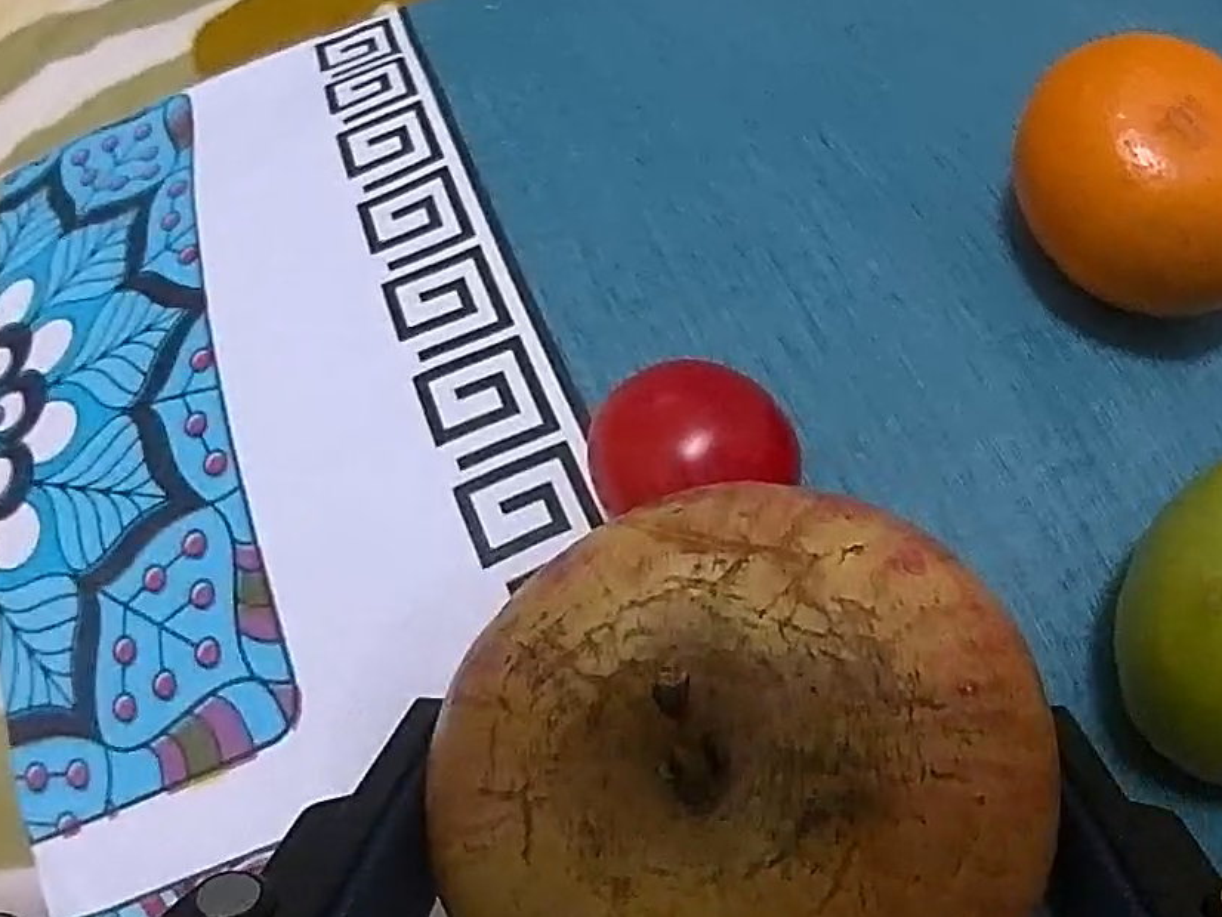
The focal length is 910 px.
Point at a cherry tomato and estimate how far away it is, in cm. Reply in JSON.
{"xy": [696, 434], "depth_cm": 13.2}
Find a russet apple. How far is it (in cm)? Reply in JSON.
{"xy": [744, 803], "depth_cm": 8.0}
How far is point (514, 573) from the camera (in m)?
0.148
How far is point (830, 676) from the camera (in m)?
0.085
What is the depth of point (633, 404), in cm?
13.5
